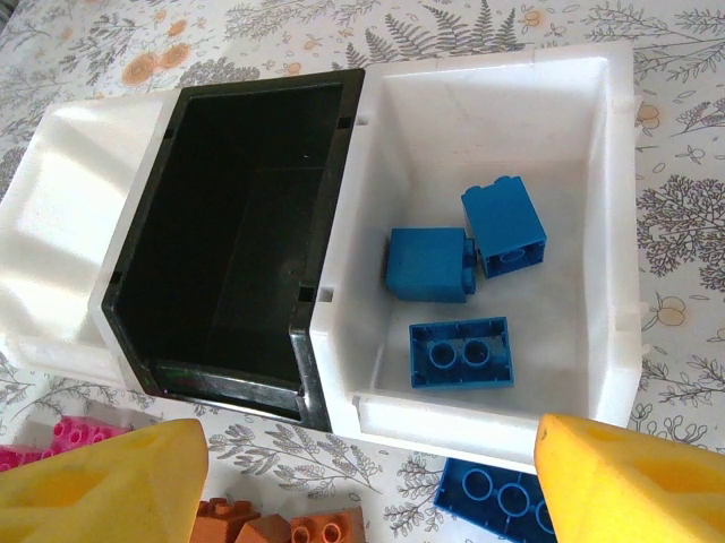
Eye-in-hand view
The spot at pixel (435, 234) has a depth from the camera of 0.230 meters.
When the spot at pixel (214, 189) and the blue lego at (488, 498) are compared by distance to the camera, the closer is the blue lego at (488, 498).
Relative to the camera, the spot at pixel (141, 355) sits at a depth of 0.241 meters.
